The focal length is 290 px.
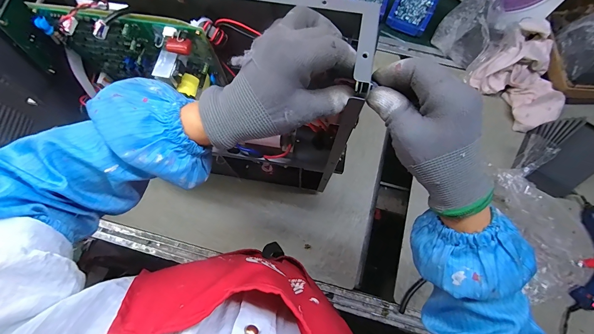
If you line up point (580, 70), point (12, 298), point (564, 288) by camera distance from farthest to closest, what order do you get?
point (580, 70), point (564, 288), point (12, 298)

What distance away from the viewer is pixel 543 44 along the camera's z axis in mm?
691

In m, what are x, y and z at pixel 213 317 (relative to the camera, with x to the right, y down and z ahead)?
(-0.066, 0.120, 0.232)

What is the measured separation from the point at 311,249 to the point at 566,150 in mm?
665

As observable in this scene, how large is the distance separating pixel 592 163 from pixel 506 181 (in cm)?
24.2

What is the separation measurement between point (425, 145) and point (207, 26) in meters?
0.237

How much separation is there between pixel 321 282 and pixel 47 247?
0.505 meters

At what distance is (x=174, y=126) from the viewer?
24.9cm

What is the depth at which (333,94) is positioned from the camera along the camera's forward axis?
253mm

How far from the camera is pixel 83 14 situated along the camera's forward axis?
295 millimetres

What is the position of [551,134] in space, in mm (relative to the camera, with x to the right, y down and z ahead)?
(568, -72, 653)

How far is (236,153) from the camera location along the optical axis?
478 millimetres

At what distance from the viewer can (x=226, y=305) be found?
244mm

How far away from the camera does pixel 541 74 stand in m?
0.731

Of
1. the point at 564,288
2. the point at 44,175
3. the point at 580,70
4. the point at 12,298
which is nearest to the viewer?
the point at 12,298

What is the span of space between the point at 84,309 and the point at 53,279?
34mm

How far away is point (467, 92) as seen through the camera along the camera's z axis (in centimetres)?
22.0

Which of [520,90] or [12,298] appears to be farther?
[520,90]

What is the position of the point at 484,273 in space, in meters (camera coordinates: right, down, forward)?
(0.158, 0.089, 0.246)

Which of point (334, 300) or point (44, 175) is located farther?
point (334, 300)

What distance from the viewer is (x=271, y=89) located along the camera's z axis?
0.228m

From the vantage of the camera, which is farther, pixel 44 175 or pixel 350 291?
pixel 350 291

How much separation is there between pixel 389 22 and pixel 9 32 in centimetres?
77.3
